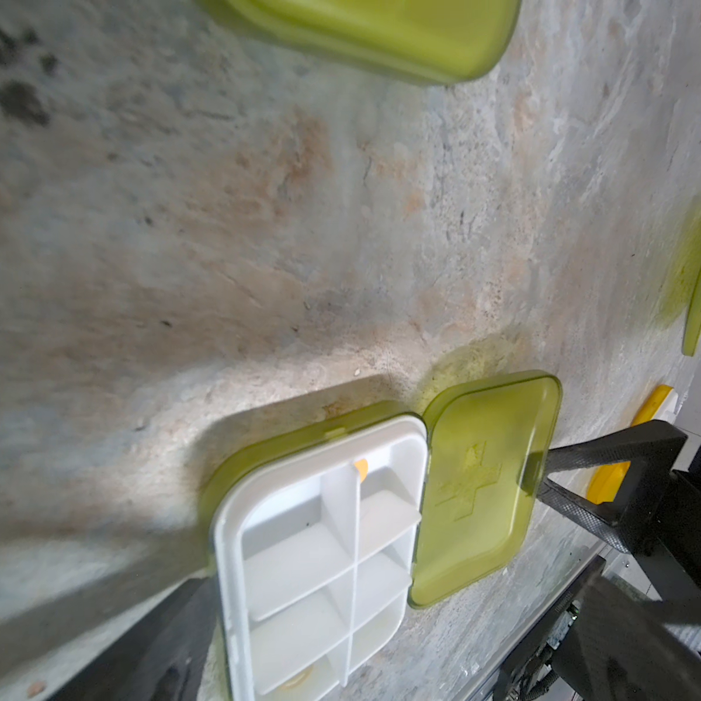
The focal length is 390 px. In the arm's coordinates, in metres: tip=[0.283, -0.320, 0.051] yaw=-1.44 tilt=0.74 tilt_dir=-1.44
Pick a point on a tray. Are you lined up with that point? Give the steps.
Tray: at (312, 545)
Where the gripper would land if lowered straight down: (345, 534)
Gap right in the image ≈ -0.007 m
Gap up in the image ≈ -0.004 m
Image right, in the arm's axes = (cos(yaw), sin(yaw)) = (cos(-1.44), sin(-1.44)) = (0.130, -0.991)
Image up, in the arm's axes = (-sin(yaw), cos(yaw)) = (0.991, 0.130)
Move = gap right × image right + gap up × image up = -0.007 × (0.130, -0.991) + (-0.004) × (0.991, 0.130) = (-0.005, 0.006) m
Target = tip + move = (0.283, -0.320) + (-0.005, 0.006) = (0.278, -0.314) m
Length of the move = √((-0.005)² + 0.006²) = 0.008 m
Lined up (within 0.02 m)? 0.008 < 0.02, so yes
